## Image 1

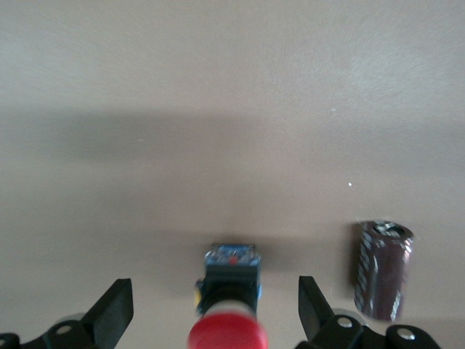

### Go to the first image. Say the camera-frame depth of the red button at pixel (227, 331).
approx. 5.1 inches

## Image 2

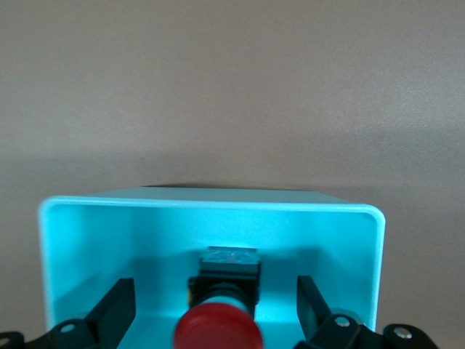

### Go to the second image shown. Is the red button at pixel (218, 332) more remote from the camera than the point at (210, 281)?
no

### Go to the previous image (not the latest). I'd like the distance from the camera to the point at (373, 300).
approx. 7.3 inches

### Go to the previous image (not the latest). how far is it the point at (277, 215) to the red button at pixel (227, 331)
approx. 3.4 inches

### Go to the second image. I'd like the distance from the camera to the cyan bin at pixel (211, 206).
approx. 4.7 inches

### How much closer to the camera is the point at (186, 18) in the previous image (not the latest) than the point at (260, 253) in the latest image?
1.0 inches

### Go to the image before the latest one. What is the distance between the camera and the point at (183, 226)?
approx. 7.9 inches

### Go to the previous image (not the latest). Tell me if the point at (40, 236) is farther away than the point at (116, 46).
yes

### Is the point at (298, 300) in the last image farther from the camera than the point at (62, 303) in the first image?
no

